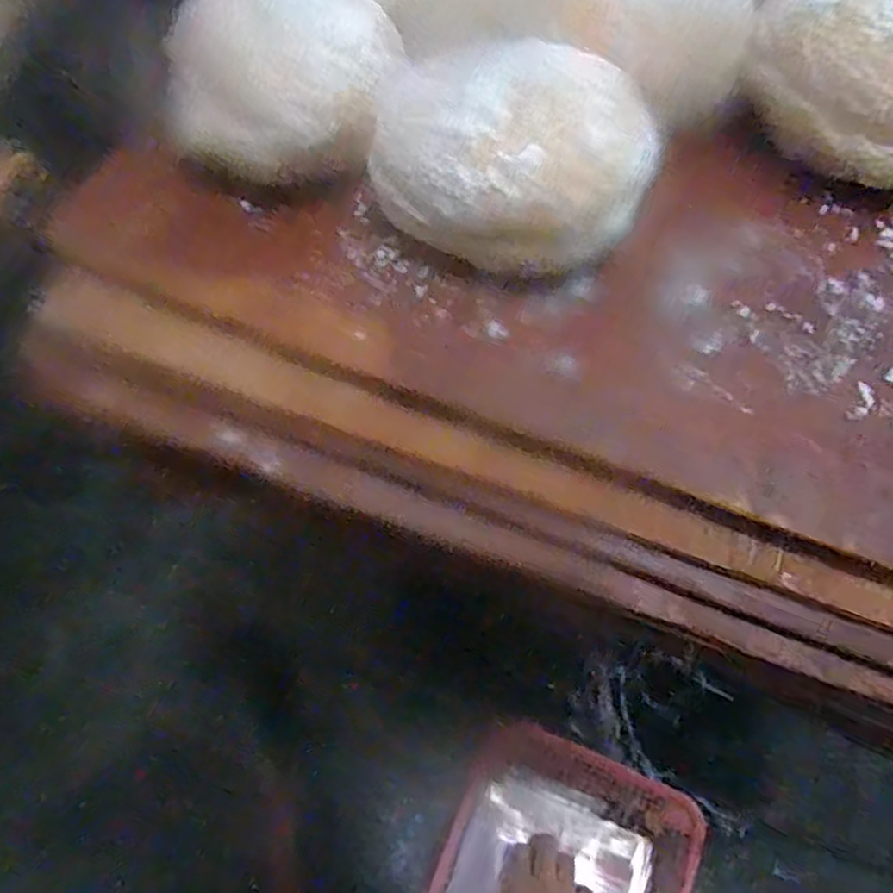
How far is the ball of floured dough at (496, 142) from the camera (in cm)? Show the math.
Endpoints: (369, 157), (662, 157)
Actual span ≈ 9.3 cm
Span in the image = 662 − 369 = 293 px
Focal length ≈ 690 px
Depth = focal length × actual span / span in the image = 690 × 9.3 / 293 = 21.9 cm
